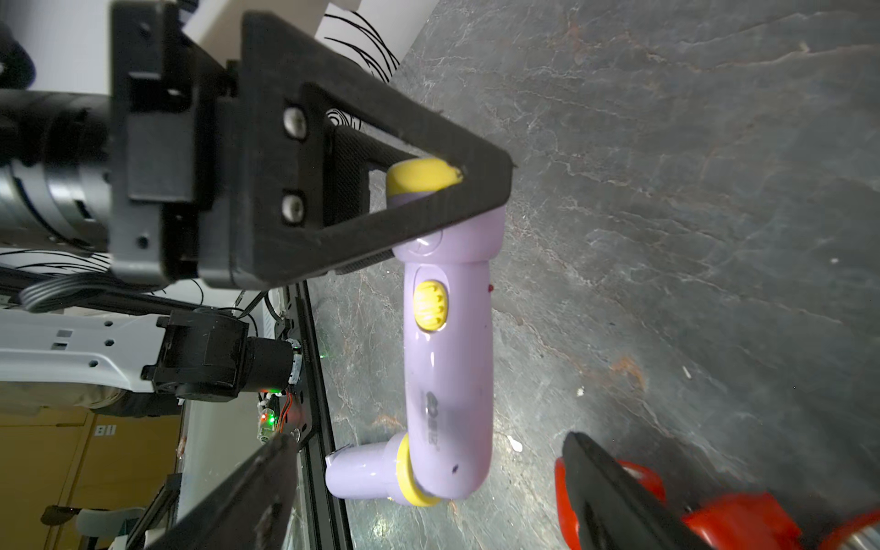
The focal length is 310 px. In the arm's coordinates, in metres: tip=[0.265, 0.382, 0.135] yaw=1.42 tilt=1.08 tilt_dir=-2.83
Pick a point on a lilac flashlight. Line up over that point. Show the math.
Lilac flashlight: pixel (448, 357)
Going straight down, the gripper lands at: (481, 446)
Error right in the image ~ 0.002 m
Error up in the image ~ 0.028 m
Image right, in the arm's axes = (cos(yaw), sin(yaw)) = (cos(1.42), sin(1.42)) = (0.150, 0.989)
Image up, in the arm's axes = (-sin(yaw), cos(yaw)) = (-0.989, 0.150)
Move = error right * image right + error up * image up = 0.002 * (0.150, 0.989) + 0.028 * (-0.989, 0.150) = (-0.027, 0.006) m
Target = tip + move = (0.265, 0.382) + (-0.027, 0.006) = (0.238, 0.388) m
Length of the move = sqrt((-0.027)**2 + 0.006**2) = 0.028 m
Already lined up (within 0.02 m)? 0.028 >= 0.02, so no
